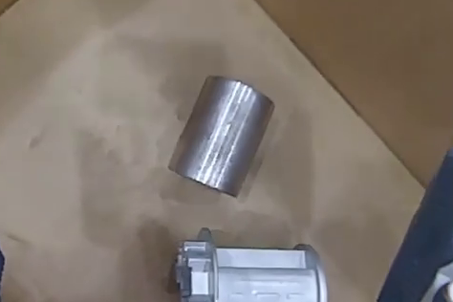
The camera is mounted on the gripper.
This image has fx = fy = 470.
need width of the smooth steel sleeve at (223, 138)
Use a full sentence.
The real-world width of the smooth steel sleeve at (223, 138) is close to 37 mm.
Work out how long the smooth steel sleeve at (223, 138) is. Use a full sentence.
The span of the smooth steel sleeve at (223, 138) along its longest direction is 52 mm.
